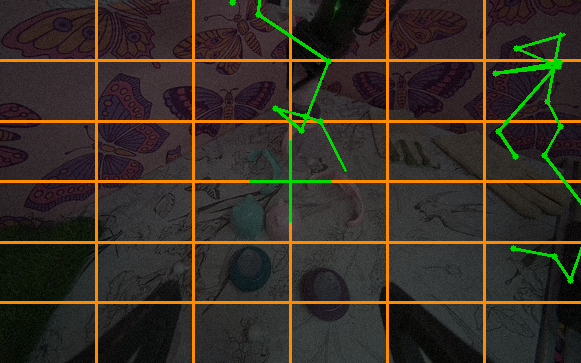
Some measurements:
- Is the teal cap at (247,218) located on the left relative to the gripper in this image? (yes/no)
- Yes.
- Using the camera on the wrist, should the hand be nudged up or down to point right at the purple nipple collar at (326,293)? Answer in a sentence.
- That's a move down.
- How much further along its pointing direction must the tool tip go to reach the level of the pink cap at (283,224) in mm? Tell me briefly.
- Around 216 millimetres forward.
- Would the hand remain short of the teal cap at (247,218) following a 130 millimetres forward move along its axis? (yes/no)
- Yes.
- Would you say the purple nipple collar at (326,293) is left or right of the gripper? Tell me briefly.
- Right, I think.
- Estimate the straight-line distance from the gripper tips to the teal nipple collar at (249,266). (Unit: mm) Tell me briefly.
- Close to 239 millimetres.
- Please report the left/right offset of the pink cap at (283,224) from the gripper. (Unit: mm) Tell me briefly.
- Should be 4 millimetres to the right.
